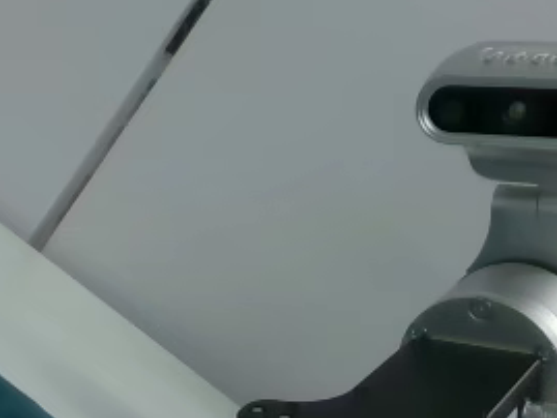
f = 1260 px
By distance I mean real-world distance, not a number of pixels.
**Question:** So how far is the spot at (437, 232) from the spot at (274, 90)?
**Answer:** 14 centimetres

**Question:** Pick the nearer of the spot at (127, 284) and the spot at (106, 365).
**Answer:** the spot at (106, 365)

**Question:** What is the Euclidean distance between the spot at (106, 365) and the spot at (346, 292)?
**Answer:** 18 centimetres

**Question:** What distance separates the spot at (63, 290) from the camera?
**Answer:** 80 centimetres

